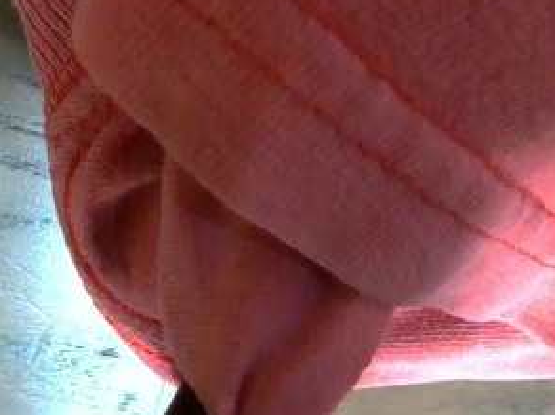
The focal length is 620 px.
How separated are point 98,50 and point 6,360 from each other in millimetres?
71

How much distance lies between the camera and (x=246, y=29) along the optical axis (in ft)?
0.252

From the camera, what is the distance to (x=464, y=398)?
0.509 ft

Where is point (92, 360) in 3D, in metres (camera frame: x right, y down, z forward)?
(-0.037, 0.030, 0.123)

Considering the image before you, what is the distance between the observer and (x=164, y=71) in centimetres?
7.8

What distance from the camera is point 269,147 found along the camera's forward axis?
8.4 cm

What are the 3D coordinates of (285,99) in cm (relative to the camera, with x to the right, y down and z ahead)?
(0.1, -1.4, 8.2)

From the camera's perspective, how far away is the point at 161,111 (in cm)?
8.0

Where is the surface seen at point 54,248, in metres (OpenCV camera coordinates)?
(-0.039, 0.007, 0.105)

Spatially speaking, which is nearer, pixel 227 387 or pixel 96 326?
pixel 227 387

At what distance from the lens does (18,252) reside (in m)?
0.104

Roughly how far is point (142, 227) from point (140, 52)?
2.8cm

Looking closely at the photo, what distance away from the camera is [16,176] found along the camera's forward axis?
96 millimetres

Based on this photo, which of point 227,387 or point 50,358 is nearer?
point 227,387

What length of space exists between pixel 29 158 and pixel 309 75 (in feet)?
0.151

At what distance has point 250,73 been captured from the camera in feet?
0.260

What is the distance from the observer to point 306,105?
8.3 centimetres

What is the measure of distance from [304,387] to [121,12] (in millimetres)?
58

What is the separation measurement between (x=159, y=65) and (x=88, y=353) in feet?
0.223

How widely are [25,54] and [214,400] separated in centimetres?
5.5
